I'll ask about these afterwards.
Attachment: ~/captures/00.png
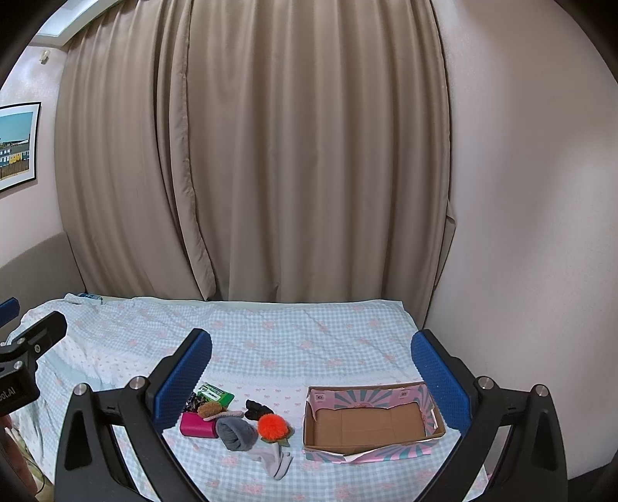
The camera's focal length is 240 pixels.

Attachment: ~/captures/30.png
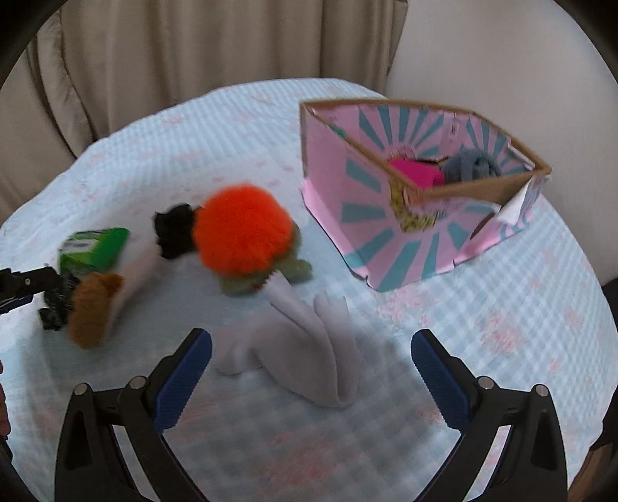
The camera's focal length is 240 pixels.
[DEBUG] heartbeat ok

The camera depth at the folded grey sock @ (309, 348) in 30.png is 16.1 centimetres.
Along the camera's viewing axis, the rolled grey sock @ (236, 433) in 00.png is 43.2 centimetres out.
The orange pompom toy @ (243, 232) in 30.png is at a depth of 15.9 centimetres.
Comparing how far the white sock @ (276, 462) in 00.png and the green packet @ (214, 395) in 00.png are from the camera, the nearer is the white sock.
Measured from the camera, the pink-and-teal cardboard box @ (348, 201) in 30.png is 17.8 centimetres away.
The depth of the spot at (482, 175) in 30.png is 21.5 centimetres.
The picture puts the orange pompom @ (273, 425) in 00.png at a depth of 46.5 centimetres.
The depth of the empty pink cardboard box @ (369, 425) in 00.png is 49.8 centimetres.
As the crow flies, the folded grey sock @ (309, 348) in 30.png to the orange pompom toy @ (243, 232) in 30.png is 9.3 centimetres.
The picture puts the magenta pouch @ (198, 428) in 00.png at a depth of 44.7 centimetres.
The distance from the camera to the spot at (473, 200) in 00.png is 67.5 centimetres.
